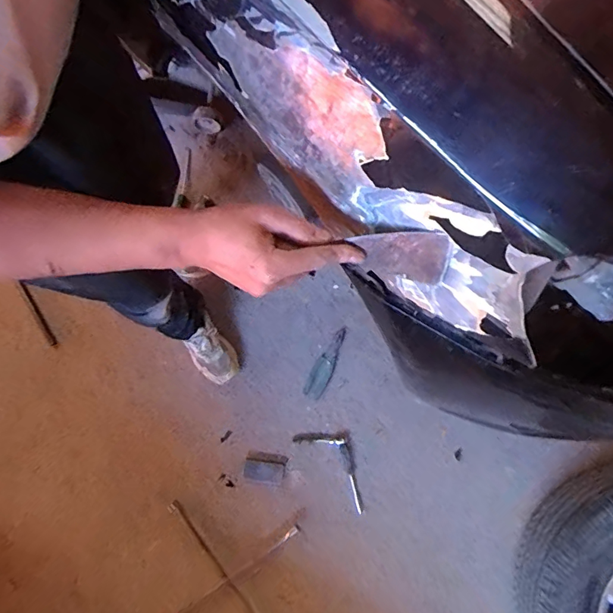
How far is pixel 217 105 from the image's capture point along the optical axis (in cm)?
130.4

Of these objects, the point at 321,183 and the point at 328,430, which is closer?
the point at 321,183

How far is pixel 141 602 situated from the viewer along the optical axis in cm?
121.9

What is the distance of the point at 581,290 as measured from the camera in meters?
0.606

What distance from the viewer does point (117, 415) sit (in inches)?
50.11

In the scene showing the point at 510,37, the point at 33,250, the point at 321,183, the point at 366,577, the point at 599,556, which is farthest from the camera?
the point at 366,577

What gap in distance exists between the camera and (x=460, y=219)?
13.89 inches

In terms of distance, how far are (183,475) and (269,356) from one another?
0.409m

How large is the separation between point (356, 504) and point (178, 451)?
0.518 metres

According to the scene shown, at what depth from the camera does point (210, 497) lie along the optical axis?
1219 millimetres

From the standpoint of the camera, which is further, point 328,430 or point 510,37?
point 328,430

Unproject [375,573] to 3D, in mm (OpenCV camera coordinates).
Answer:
(186, 715, 1187)

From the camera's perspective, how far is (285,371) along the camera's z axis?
126.2cm

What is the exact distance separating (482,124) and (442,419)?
1.070 meters

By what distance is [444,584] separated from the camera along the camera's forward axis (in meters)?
1.178

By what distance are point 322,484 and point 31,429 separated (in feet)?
2.859

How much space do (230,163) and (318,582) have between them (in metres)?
1.247

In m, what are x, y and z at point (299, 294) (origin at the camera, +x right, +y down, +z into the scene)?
(-0.022, -0.036, 1.292)

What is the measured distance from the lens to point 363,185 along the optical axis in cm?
38.5

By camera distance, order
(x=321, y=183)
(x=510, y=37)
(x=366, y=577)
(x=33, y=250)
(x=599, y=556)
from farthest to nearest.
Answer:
(x=366, y=577) → (x=599, y=556) → (x=321, y=183) → (x=33, y=250) → (x=510, y=37)

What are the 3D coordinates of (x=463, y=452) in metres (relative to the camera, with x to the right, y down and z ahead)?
(0.436, 0.406, 1.233)

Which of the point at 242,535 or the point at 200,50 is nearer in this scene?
the point at 200,50

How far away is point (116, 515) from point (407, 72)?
129.6cm
